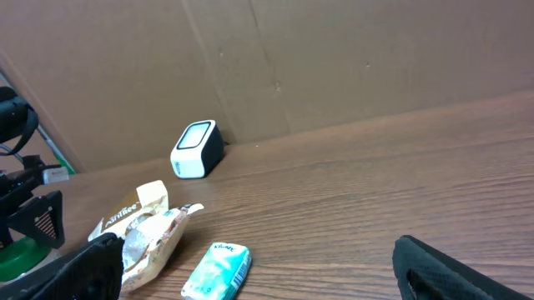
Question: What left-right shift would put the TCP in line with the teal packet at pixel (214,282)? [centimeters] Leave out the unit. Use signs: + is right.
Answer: -5.5

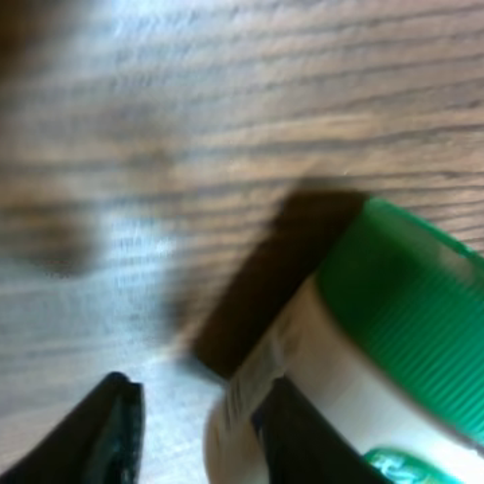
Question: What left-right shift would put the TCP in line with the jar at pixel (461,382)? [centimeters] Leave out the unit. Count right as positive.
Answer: 5.2

